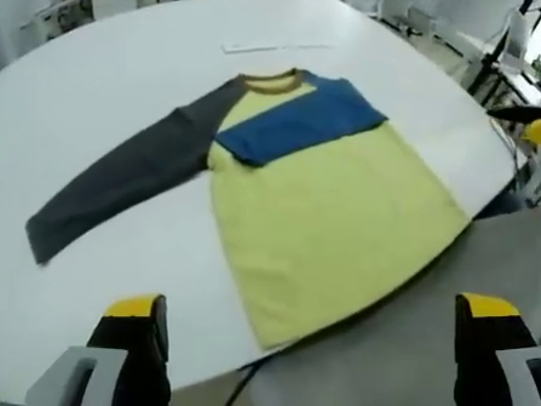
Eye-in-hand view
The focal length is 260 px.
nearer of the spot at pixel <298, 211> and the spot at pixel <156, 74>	the spot at pixel <298, 211>
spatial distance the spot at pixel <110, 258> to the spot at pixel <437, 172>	20.7 inches
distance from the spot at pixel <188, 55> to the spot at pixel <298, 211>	18.2 inches
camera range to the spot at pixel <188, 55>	20.0 inches
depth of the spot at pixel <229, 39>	22.3 inches
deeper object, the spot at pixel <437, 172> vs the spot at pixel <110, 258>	the spot at pixel <437, 172>
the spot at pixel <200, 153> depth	13.9 inches
